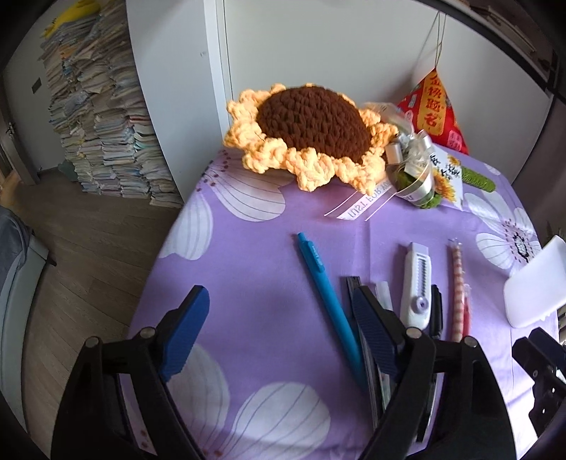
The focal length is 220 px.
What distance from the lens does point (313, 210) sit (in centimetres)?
20.9

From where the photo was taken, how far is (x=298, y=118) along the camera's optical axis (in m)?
0.187

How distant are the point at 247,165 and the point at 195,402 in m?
0.191

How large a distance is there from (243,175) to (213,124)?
1.242 ft

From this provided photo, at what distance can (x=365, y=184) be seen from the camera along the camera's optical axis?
17.8 centimetres

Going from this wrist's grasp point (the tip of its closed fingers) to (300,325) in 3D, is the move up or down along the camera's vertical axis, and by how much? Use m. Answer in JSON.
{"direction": "down", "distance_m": 0.033}

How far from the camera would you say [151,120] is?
0.494m

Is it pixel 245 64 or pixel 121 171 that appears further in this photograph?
pixel 121 171

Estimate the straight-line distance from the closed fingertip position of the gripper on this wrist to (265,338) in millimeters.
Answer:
44

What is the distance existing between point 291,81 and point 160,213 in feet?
2.614

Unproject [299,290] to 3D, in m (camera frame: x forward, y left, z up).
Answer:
(0.162, -0.012, -0.045)

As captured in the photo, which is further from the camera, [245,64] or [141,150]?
[141,150]

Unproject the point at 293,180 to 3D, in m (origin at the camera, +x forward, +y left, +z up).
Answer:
(0.233, -0.010, 0.056)

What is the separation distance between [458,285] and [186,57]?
636mm

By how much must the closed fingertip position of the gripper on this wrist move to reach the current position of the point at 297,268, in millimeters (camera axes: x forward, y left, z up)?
(42, -11, 5)

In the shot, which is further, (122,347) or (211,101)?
(211,101)

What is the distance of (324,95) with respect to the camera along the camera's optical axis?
0.192 m

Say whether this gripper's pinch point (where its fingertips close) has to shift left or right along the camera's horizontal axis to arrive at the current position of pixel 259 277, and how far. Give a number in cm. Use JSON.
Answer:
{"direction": "left", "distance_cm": 2.0}

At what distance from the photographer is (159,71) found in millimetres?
369

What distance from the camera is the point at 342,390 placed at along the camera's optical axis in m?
0.115

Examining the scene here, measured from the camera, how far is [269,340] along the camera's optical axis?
0.453ft

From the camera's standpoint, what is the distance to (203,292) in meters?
0.106

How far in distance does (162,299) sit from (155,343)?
99 millimetres

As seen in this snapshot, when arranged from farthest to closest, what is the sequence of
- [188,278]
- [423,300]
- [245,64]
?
1. [245,64]
2. [188,278]
3. [423,300]

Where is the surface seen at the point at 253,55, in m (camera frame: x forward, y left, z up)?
(0.393, 0.075, 0.426)

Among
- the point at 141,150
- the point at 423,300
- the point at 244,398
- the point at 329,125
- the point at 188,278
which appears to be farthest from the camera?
the point at 141,150
